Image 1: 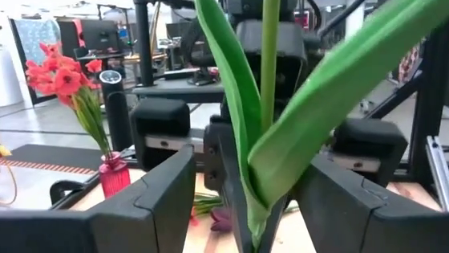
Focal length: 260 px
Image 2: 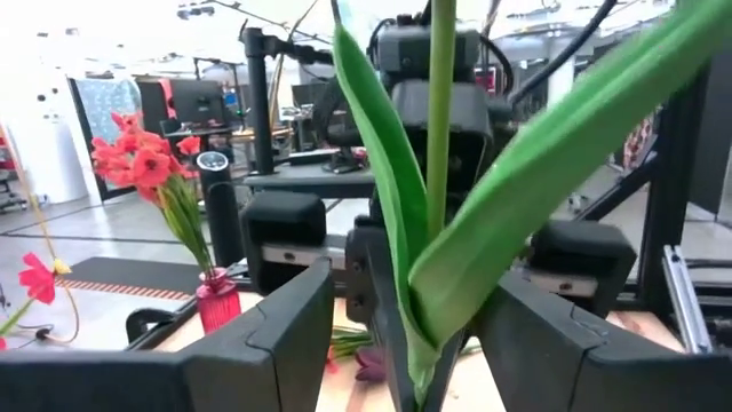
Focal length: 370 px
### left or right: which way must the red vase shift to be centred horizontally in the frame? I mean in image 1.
Right

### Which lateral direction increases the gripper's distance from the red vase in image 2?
Right

